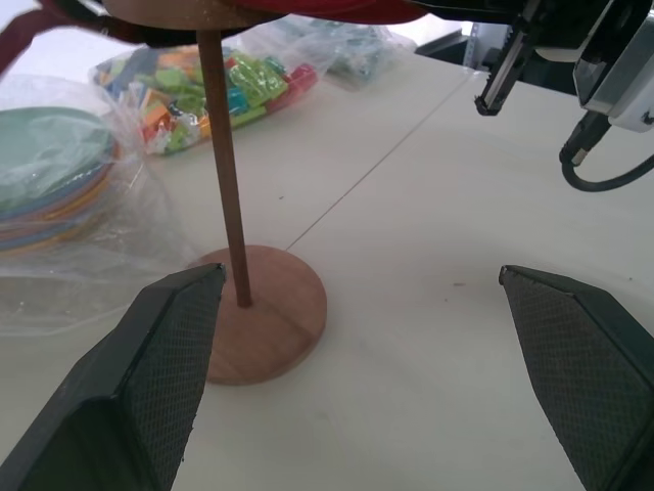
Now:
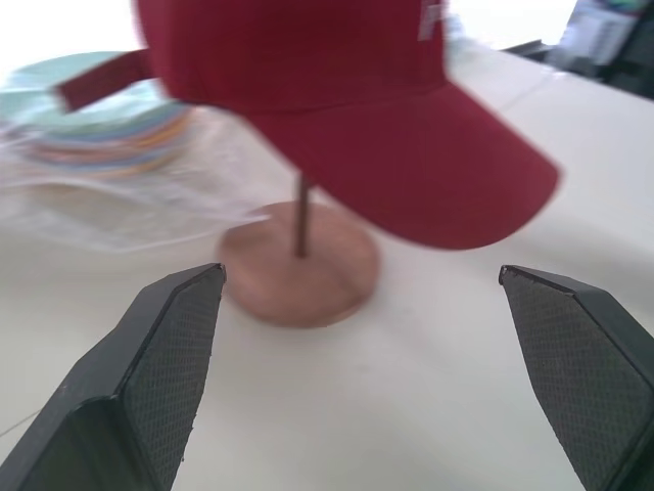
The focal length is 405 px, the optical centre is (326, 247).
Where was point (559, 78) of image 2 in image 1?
[477, 77]
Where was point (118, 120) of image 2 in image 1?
[30, 193]
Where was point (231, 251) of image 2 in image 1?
hidden
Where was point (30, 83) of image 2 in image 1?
out of view
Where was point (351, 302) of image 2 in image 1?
[302, 346]
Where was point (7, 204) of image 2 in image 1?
out of view
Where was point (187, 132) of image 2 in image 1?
[111, 190]
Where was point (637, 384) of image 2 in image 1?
on the gripper
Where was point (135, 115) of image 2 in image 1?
[49, 185]
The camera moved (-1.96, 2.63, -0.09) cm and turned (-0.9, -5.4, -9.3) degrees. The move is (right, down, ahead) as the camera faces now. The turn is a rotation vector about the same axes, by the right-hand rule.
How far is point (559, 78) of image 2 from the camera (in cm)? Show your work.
Match in image 1: (477, 77)
Lens distortion: small
With the camera's turn undone = (477, 77) rotated by (0.9, 5.4, 9.3) degrees = (551, 93)
Shift in y = 93 - 78 = 15 px
Pixels from centre = 93 - 247 = -154 px
Depth = (focal length · move down - pixels from centre · move ahead) / shift = (405 · 2.63 - (-154) · (-0.09)) / 15 = (1065.15 - 13.86) / 15 = 1051.29 / 15 = 70.1 cm
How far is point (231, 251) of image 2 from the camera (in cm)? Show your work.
Match in image 1: hidden, so can't triangulate
Estimated depth ≈ 32.3 cm
